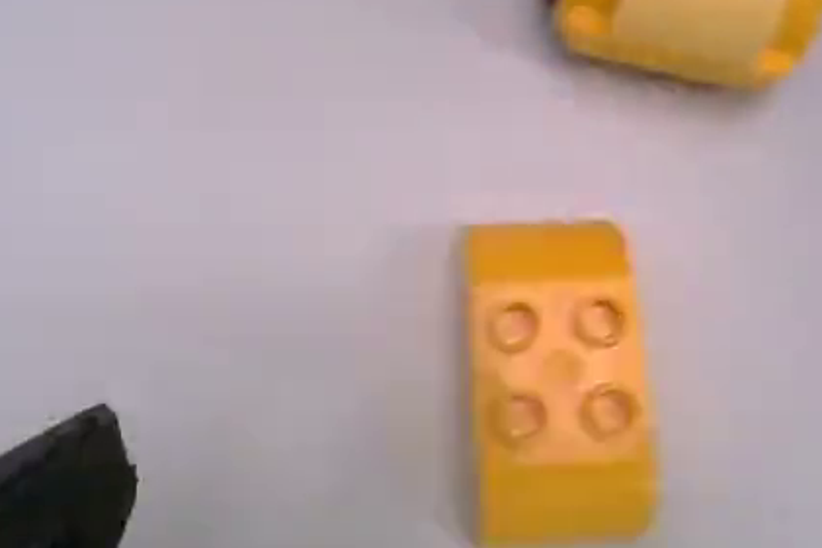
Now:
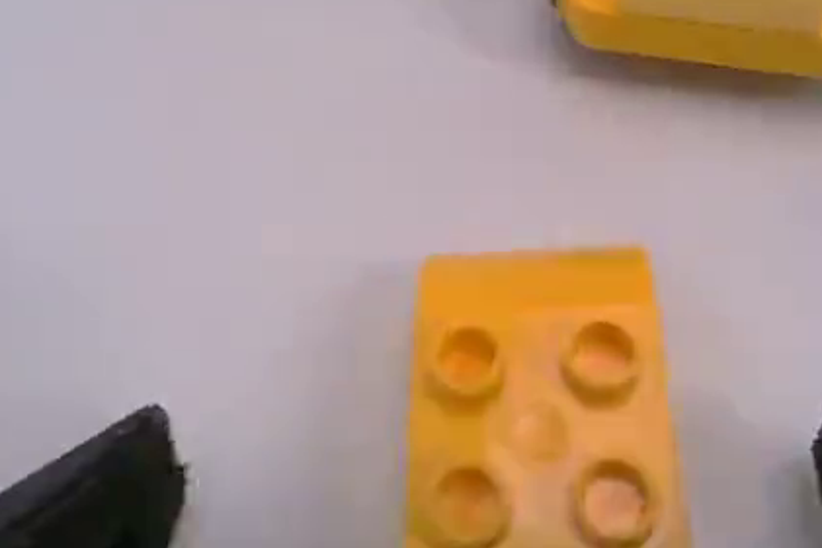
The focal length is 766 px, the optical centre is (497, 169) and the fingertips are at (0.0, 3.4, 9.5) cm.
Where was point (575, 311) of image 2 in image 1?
[580, 282]
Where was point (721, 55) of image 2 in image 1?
[677, 69]
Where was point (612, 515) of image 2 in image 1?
[608, 419]
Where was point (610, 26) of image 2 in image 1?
[599, 43]
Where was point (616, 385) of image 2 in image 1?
[610, 336]
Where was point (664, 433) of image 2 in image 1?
[639, 365]
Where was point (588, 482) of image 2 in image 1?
[592, 398]
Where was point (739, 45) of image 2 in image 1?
[692, 65]
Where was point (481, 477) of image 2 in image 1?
[522, 394]
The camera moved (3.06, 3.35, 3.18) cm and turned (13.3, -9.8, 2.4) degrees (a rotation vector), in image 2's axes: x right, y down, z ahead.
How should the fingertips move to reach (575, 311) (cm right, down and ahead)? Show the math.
Match in image 1: (580, 282)
Lens distortion: small
Without the rotation = (580, 282) rotated by (-13.3, 9.8, -2.4) degrees = (736, 475)
Parallax in y = 475 − 311 = 164 px
Pixels from centre = 475 − 169 = 306 px
Depth = (focal length × move down − pixels from centre × move ahead) ÷ parallax = (766 × 3.35 − 306 × 3.18) ÷ 164 = (2566.1 − 973.08) ÷ 164 = 1593.02 ÷ 164 = 9.7 cm
Right of the camera = (x − centre x) × depth ÷ focal length = (575 − 497) × 9.7 ÷ 766 = 1.0 cm
Down from the camera = (y − centre y) × depth ÷ focal length = (311 − 169) × 9.7 ÷ 766 = 1.8 cm
From the fingertips = (right, down, depth) − fingertips = (1.0, 1.8, 9.7) − (0.0, 3.4, 9.5) = (1.0, -1.6, 0.2) cm
Is that point where the fingertips would close? maybe
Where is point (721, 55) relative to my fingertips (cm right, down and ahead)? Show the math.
Match in image 1: (677, 69)
Lens distortion: small
Without the rotation = (677, 69) rotated by (-13.3, 9.8, -2.4) degrees = (821, 237)
Parallax in y = 237 − 55 = 182 px
Pixels from centre = 237 − 169 = 68 px
Depth = (focal length × move down − pixels from centre × move ahead) ÷ parallax = (766 × 3.35 − 68 × 3.18) ÷ 182 = (2566.1 − 216.24) ÷ 182 = 2349.86 ÷ 182 = 12.9 cm
Right of the camera = (x − centre x) × depth ÷ focal length = (721 − 497) × 12.9 ÷ 766 = 3.8 cm
Down from the camera = (y − centre y) × depth ÷ focal length = (55 − 169) × 12.9 ÷ 766 = -1.9 cm
From the fingertips = (right, down, depth) − fingertips = (3.8, -1.9, 12.9) − (0.0, 3.4, 9.5) = (3.8, -5.3, 3.4) cm
Is that point where the fingertips would close? no
